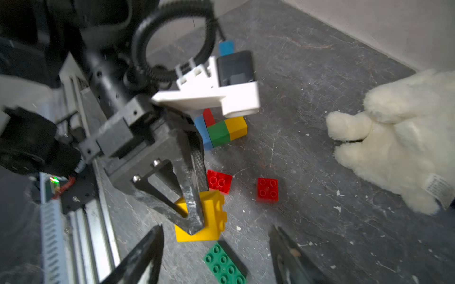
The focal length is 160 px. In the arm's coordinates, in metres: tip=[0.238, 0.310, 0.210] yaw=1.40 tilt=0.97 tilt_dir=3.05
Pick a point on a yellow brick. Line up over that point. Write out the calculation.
Yellow brick: pixel (214, 208)
Spot straight below the gripper: (232, 235)
Offset right in the picture ≈ -0.009 m
Offset up in the picture ≈ 0.018 m
Picture right, in the arm's axes = (cos(yaw), sin(yaw)) = (cos(1.40), sin(1.40)) = (0.170, 0.985)
Picture up, in the arm's axes = (-sin(yaw), cos(yaw)) = (-0.985, 0.170)
Move = offset right · picture right + offset up · picture up = -0.009 · (0.170, 0.985) + 0.018 · (-0.985, 0.170) = (-0.019, -0.006) m
Target = tip + move = (0.238, 0.310) + (-0.019, -0.006) = (0.219, 0.304) m
Distance to move = √((-0.019)² + (-0.006)²) = 0.01992 m
Lined up before moving (within 0.02 m)? 0.01992 < 0.02, so yes
